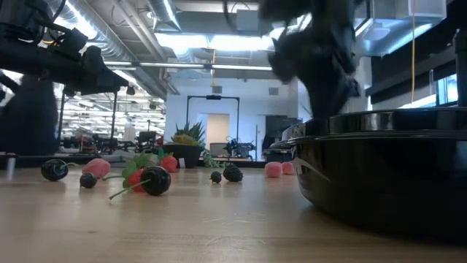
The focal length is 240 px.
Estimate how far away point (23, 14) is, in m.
0.401
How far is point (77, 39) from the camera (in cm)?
46.3
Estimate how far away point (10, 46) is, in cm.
39.0
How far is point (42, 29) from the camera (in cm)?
43.1
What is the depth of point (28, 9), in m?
0.405
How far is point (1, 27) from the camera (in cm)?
41.0
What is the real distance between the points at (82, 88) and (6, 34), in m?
0.147
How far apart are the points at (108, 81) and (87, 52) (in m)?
0.080
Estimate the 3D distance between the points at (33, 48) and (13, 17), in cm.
5.2
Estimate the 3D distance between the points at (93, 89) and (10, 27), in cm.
16.2
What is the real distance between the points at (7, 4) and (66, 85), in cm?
15.1
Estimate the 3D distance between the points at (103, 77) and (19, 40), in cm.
13.4
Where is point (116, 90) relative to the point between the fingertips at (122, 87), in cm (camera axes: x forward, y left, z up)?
1.0, 2.0, -0.5
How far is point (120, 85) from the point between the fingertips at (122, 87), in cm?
3.6
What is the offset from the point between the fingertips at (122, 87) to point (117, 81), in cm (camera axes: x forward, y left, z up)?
-4.1, -0.7, 0.5
